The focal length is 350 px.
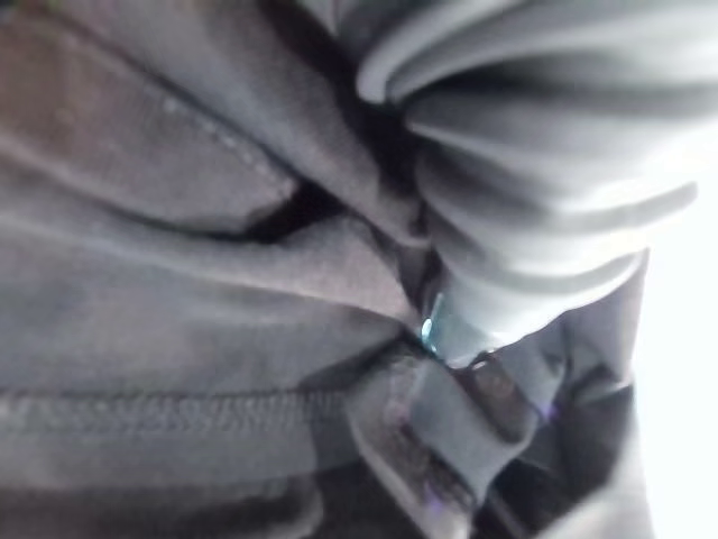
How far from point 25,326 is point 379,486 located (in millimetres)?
83

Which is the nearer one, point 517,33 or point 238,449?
point 517,33

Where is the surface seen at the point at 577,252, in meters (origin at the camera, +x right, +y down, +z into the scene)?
(0.040, -0.007, 0.068)

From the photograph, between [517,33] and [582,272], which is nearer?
[517,33]

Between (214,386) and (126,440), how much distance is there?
1.8 centimetres

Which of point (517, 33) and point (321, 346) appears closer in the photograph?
point (517, 33)

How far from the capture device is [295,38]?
0.064 metres

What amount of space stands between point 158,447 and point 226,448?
0.013 meters

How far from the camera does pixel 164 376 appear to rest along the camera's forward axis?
0.072 metres

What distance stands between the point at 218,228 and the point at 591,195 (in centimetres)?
7.0

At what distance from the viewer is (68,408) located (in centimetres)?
6.1

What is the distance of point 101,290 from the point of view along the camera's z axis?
0.203 feet

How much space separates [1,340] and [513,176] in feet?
0.290

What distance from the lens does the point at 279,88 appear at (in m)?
0.065

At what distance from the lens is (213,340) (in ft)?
0.248

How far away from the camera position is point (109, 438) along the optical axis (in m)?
0.065

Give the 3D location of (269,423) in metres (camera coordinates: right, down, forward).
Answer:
(-0.023, 0.031, 0.082)

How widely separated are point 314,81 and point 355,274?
1.53 inches

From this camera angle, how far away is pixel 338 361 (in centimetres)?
8.9

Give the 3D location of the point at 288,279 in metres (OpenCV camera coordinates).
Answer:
(-0.016, -0.002, 0.074)

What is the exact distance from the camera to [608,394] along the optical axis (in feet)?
0.435
